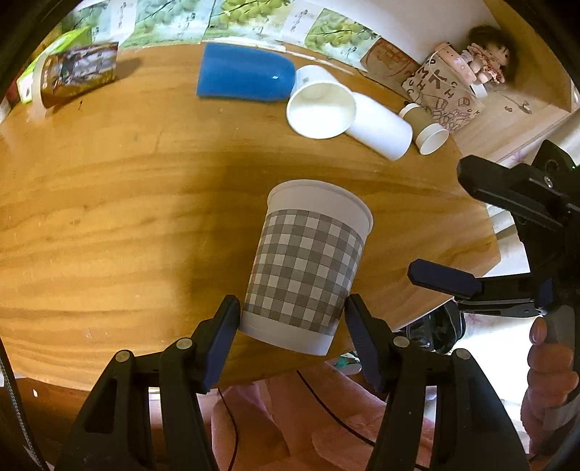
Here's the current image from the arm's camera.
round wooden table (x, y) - 109,217
